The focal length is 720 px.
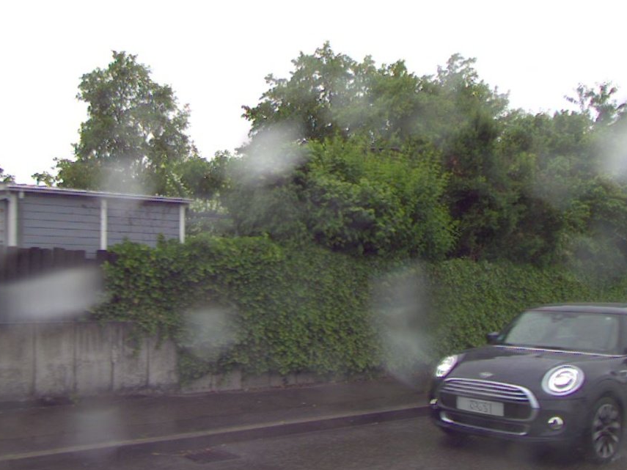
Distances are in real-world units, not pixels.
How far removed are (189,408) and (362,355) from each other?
3215 millimetres

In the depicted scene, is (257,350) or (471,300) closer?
(257,350)

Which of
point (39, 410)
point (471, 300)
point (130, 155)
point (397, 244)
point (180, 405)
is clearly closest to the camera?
point (39, 410)

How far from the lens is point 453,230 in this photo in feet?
45.1

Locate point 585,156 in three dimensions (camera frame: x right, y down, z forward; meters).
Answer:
(5.98, -1.64, 17.41)

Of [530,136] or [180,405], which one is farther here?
[530,136]

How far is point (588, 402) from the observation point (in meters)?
7.27

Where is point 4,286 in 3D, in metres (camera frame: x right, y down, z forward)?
(-3.51, 0.55, 7.80)

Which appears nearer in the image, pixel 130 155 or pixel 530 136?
pixel 530 136

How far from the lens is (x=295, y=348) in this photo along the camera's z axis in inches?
400

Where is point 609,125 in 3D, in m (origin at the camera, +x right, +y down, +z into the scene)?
(7.01, -2.49, 18.86)

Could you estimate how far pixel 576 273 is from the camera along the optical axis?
1615 cm

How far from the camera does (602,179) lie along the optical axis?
16.8 m

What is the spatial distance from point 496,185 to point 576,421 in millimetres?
7280

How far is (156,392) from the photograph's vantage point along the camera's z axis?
8.67 metres

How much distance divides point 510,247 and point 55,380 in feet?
31.2

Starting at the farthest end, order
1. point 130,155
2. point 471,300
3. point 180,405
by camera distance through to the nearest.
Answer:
point 130,155 > point 471,300 > point 180,405

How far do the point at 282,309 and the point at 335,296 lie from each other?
103cm

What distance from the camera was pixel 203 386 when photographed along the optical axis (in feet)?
30.0

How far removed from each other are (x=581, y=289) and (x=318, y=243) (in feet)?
26.0

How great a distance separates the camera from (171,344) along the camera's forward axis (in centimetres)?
905

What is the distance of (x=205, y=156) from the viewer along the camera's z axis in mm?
25766

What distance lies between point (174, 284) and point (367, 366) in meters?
3.73
